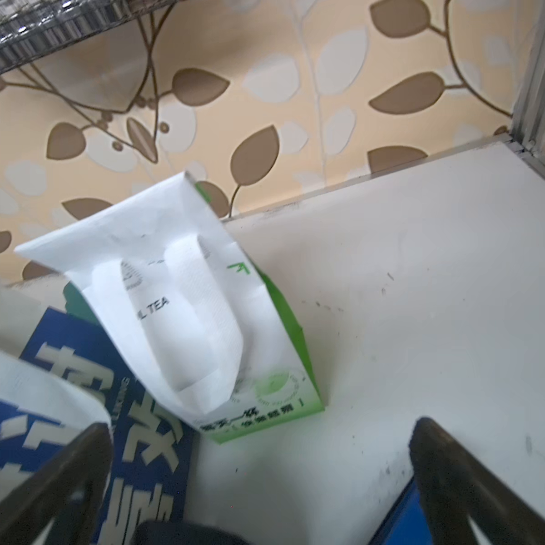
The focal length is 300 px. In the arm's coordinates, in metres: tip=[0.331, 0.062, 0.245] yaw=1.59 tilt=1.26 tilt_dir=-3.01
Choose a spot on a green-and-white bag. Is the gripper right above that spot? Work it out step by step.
Green-and-white bag: pixel (236, 340)
Where the gripper would land: (354, 535)
Offset right in the picture ~ -0.047 m
Offset up in the picture ~ 0.094 m
Picture right, in the arm's axes = (cos(yaw), sin(yaw)) = (cos(1.59), sin(1.59)) = (-0.019, 1.000)
Picture up, in the arm's axes = (-sin(yaw), cos(yaw)) = (-1.000, -0.019)
Move = offset right * picture right + offset up * picture up = -0.047 * (-0.019, 1.000) + 0.094 * (-1.000, -0.019) = (-0.093, -0.049) m
New position = tip + move = (0.331, 0.062) + (-0.093, -0.049) = (0.238, 0.013) m
Distance to move = sqrt((-0.093)**2 + (-0.049)**2) = 0.105 m
Lined up (within 0.02 m)? 0.105 >= 0.02, so no
